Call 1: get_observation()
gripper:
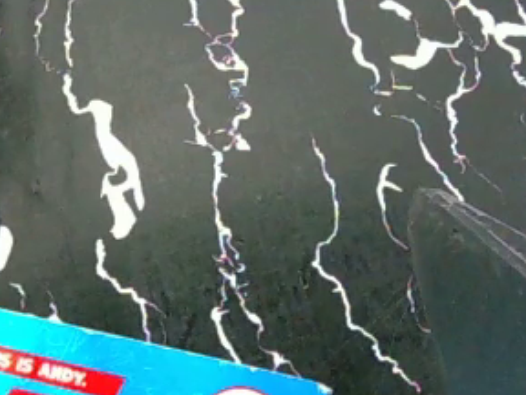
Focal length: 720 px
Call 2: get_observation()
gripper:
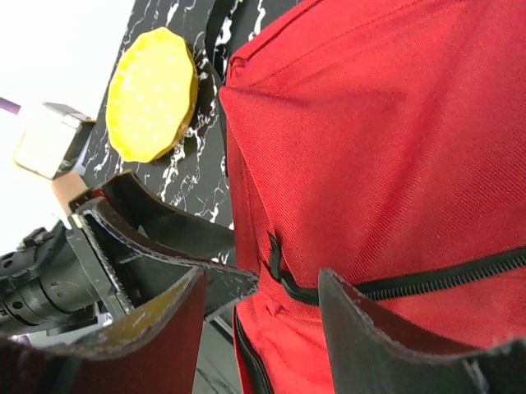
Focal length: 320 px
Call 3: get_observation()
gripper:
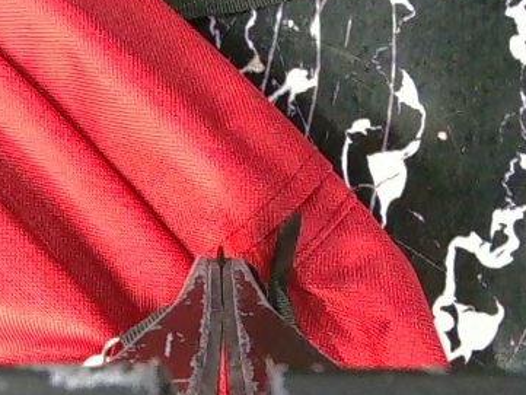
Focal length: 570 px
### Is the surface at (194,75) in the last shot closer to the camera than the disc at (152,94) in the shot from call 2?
yep

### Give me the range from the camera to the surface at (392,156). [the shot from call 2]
7.4 in

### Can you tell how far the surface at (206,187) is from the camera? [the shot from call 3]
6.7 in

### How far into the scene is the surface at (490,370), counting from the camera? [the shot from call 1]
4.4 in

